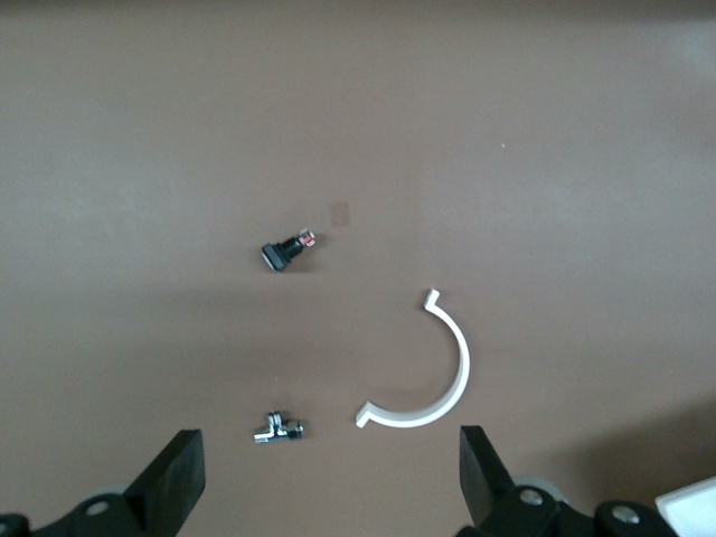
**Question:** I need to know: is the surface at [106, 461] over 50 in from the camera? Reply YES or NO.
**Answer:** NO.

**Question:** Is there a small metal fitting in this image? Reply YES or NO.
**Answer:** YES.

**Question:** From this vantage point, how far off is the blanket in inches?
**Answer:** I can't find the blanket in this picture.

